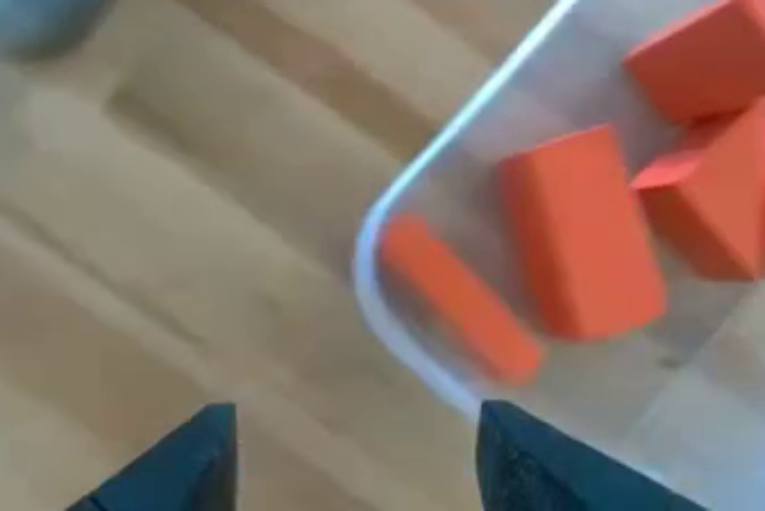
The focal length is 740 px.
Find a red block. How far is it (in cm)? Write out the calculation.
Location: (752, 44)
Edge pixels: (707, 7), (758, 96)
Span in the image = √((758 - 707)² + (96 - 7)²) = 103 px
Physical span ≈ 2.9 cm
Depth = focal length · physical span / span in the image = 740 · 2.9 / 103 = 20.8 cm
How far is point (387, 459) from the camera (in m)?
0.259
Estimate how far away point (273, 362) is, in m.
0.255
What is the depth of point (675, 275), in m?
0.262
